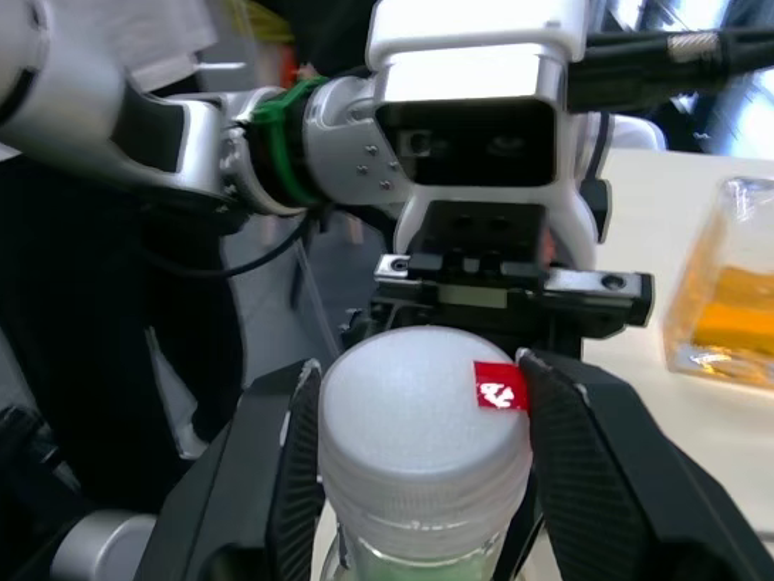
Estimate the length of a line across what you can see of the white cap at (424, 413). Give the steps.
True size ≈ 4.2 cm
Edges: (424, 327), (424, 557)
Size in pixels = 557 - 327 = 230 px
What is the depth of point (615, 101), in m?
0.132
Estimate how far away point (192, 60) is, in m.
0.615
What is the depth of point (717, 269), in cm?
32.2
